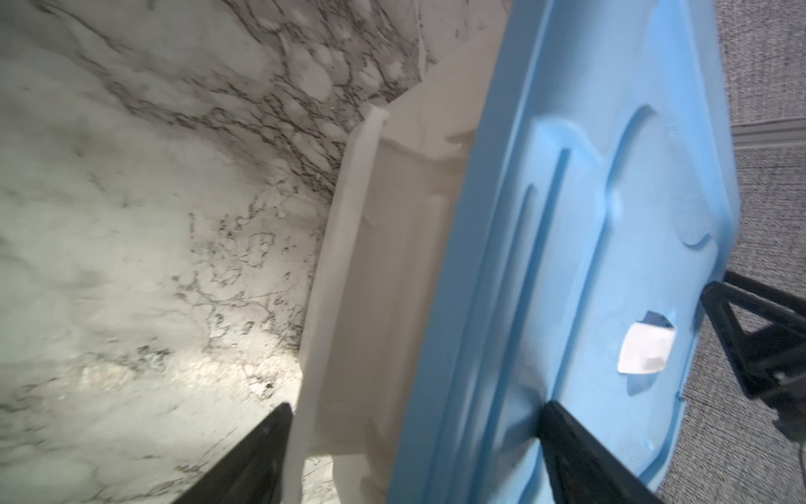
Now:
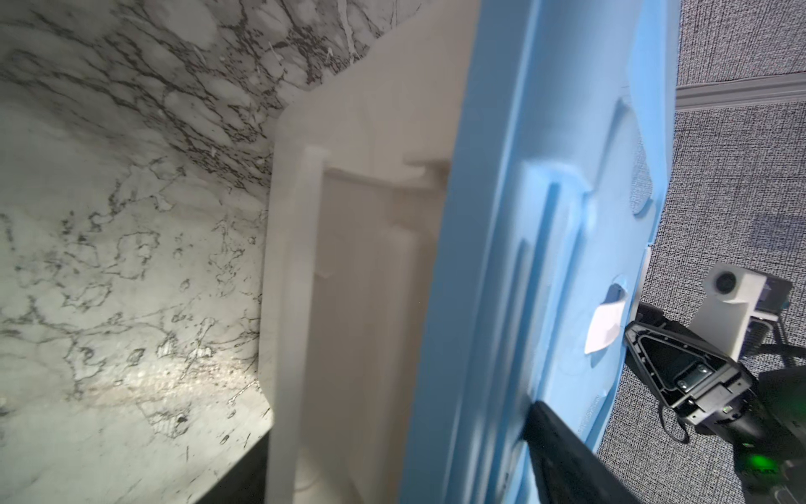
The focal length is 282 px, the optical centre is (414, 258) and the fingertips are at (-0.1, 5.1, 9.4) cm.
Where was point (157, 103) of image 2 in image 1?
[287, 140]
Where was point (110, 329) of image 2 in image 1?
[235, 303]
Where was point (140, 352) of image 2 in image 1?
[250, 324]
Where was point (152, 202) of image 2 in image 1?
[274, 211]
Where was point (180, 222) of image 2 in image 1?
[289, 227]
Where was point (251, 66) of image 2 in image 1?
[351, 113]
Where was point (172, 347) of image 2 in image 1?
[271, 324]
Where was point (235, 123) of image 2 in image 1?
[335, 155]
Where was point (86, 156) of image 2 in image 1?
[241, 177]
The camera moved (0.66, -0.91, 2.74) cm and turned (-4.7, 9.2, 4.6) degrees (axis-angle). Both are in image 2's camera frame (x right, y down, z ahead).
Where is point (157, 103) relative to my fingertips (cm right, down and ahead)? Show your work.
In image 1: (287, 140)
Lens distortion: small
Without the rotation = (287, 140) rotated by (4.7, -9.2, -4.6) degrees = (209, 113)
Shift in x = 209 - 157 = 52 px
Pixels from centre = 209 - 414 = -205 px
Depth = (focal length × move right - pixels from centre × move ahead) / shift = (282 × 0.66 - (-205) × 2.74) / 52 = (186.12 - (-561.7)) / 52 = 747.82 / 52 = 14.4 cm
Right of the camera ≈ -13.2 cm
Down from the camera ≈ -7.5 cm
From the fingertips = (right, down, depth) - fingertips = (-13.2, -7.5, 14.4) - (-0.1, 5.1, 9.4) = (-13.1, -12.6, 5.0) cm
Between the fingers? no
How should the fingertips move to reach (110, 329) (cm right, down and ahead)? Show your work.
In image 1: (235, 303)
Lens distortion: small
Without the rotation = (235, 303) rotated by (4.7, -9.2, -4.6) degrees = (171, 301)
Shift in x = 171 - 110 = 61 px
Pixels from centre = 171 - 414 = -243 px
Depth = (focal length × move right - pixels from centre × move ahead) / shift = (282 × 0.66 - (-243) × 2.74) / 61 = (186.12 - (-665.82)) / 61 = 851.94 / 61 = 14.0 cm
Right of the camera ≈ -15.2 cm
Down from the camera ≈ 3.3 cm
From the fingertips = (right, down, depth) - fingertips = (-15.2, 3.3, 14.0) - (-0.1, 5.1, 9.4) = (-15.1, -1.8, 4.6) cm
Between the fingers? no
